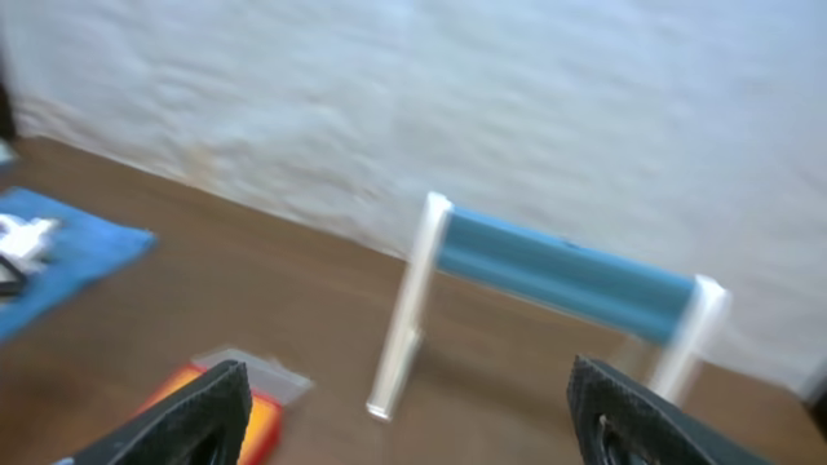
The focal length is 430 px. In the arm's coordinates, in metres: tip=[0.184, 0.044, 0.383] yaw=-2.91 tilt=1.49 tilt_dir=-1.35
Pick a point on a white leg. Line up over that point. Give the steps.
White leg: at (403, 331)
Going straight down, the gripper lands: below the image
Gap right in the image ≈ 0.038 m
Gap up in the image ≈ 0.280 m
Image right, in the arm's axes = (cos(yaw), sin(yaw)) = (cos(-2.91), sin(-2.91)) = (-0.973, -0.230)
Image up, in the arm's axes = (-sin(yaw), cos(yaw)) = (0.230, -0.973)
Move = gap right * image right + gap up * image up = 0.038 * (-0.973, -0.230) + 0.280 * (0.230, -0.973) = (0.027, -0.281) m
Target = tip + move = (0.184, 0.044) + (0.027, -0.281) = (0.211, -0.237) m
Length of the move = sqrt(0.027^2 + (-0.281)^2) = 0.282 m
Lined up already (within 0.02 m)? 0.282 >= 0.02, so no
